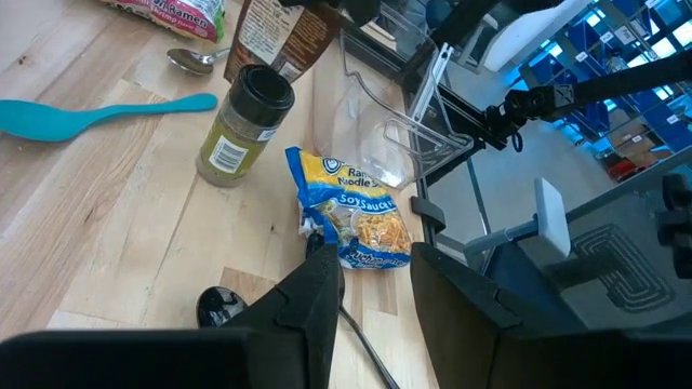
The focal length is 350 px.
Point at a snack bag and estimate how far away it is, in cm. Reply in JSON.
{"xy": [347, 203], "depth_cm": 33.1}
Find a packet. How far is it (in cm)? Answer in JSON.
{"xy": [193, 16], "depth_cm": 36.2}
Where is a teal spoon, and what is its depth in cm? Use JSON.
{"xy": [32, 120], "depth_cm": 24.1}
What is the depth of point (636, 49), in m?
3.48
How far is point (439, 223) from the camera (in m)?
0.47
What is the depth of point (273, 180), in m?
0.35
